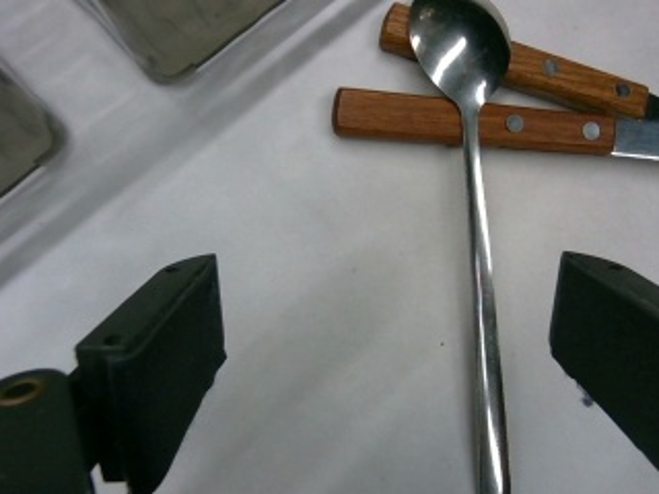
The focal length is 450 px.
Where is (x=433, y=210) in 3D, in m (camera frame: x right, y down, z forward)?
(0.037, -0.013, 0.156)

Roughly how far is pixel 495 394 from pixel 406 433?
0.104 feet

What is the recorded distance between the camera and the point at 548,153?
0.530 feet

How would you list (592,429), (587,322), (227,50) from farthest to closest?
(227,50) > (592,429) > (587,322)

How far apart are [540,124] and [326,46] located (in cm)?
8.3

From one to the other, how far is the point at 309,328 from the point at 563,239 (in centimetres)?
9.5

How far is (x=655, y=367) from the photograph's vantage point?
6.9cm

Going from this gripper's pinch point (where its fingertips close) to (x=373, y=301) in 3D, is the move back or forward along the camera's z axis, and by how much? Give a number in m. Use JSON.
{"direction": "forward", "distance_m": 0.037}

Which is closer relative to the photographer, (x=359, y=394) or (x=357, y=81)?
(x=359, y=394)

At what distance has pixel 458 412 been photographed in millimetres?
143

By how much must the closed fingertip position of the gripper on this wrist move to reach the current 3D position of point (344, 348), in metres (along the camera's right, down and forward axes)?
(-0.010, 0.026, 0.033)

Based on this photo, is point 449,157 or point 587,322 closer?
point 587,322

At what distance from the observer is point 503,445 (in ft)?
0.46

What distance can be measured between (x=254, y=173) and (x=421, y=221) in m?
0.06

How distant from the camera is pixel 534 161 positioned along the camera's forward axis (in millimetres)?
161

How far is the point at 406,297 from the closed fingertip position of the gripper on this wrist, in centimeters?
4.0

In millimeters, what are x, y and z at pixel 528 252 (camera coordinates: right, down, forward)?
(70, 2, 154)

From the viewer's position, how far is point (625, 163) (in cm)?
16.2

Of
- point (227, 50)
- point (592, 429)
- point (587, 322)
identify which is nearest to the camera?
point (587, 322)

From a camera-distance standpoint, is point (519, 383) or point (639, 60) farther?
point (639, 60)

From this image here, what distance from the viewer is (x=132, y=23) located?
0.13 meters

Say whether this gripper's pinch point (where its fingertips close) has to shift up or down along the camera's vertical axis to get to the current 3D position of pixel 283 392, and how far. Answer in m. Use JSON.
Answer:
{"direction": "down", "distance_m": 0.039}

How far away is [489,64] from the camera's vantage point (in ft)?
0.50

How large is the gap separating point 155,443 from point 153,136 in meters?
0.12

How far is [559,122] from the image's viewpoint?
15.0cm

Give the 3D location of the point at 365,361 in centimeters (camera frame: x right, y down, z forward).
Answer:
(1.2, 3.7, 14.6)

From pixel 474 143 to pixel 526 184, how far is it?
2.7cm
